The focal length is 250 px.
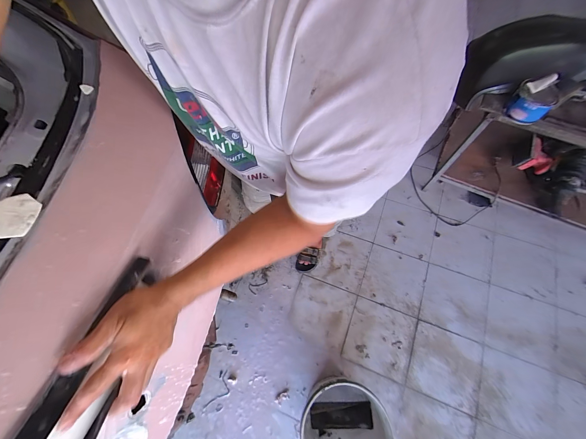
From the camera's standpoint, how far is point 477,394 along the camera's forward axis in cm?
109.4

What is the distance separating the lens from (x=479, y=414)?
3.520ft

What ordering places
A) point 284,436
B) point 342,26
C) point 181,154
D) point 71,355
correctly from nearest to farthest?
point 342,26
point 71,355
point 181,154
point 284,436

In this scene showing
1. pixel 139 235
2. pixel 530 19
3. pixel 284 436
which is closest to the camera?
pixel 139 235

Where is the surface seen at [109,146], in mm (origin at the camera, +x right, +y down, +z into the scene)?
(-272, -109, 374)

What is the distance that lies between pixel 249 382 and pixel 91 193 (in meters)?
1.120

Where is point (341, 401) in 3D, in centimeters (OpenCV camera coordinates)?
(18.7, 69.9, 96.7)

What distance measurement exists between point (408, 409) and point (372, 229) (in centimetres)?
83.4

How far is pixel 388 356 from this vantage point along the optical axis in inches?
45.79

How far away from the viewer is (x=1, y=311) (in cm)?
27.0

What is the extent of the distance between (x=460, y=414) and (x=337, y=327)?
60.0cm

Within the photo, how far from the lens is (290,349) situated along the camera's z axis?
119.5cm

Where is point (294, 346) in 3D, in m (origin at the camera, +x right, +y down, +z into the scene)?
(0.006, 0.604, 1.196)

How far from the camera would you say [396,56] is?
0.132 metres

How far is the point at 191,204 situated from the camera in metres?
0.460

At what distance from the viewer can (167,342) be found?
1.164 feet

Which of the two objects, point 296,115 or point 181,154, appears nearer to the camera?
point 296,115

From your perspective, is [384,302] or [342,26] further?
[384,302]

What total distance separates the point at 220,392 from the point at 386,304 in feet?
2.869

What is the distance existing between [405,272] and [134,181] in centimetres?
129.6

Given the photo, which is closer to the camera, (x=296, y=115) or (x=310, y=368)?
(x=296, y=115)

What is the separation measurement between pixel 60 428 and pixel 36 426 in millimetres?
27

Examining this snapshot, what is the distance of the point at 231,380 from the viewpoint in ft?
3.736
